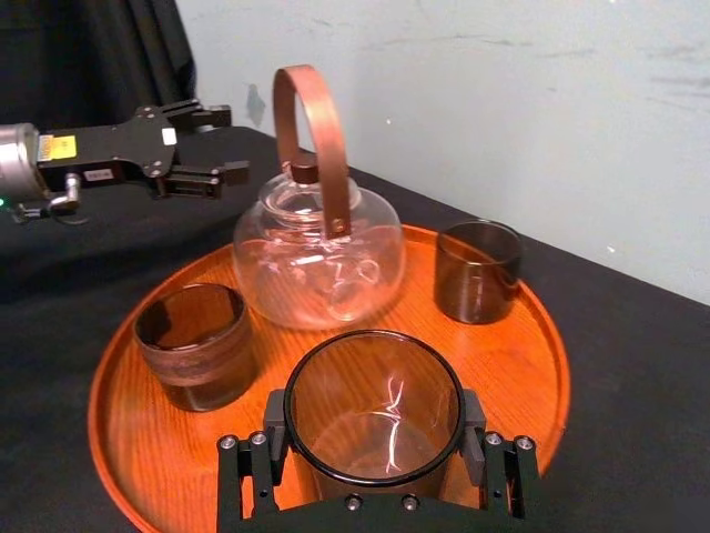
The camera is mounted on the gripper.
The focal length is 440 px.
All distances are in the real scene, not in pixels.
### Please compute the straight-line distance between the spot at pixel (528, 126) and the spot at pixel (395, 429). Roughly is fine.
34cm

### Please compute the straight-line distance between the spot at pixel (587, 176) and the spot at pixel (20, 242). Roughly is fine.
63cm

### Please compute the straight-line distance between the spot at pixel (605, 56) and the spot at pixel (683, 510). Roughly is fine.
32cm

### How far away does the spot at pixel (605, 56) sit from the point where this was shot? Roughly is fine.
35cm

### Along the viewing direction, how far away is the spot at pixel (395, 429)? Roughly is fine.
20cm

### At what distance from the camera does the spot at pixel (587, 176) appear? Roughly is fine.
40cm

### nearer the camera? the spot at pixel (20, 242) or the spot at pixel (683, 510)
the spot at pixel (683, 510)

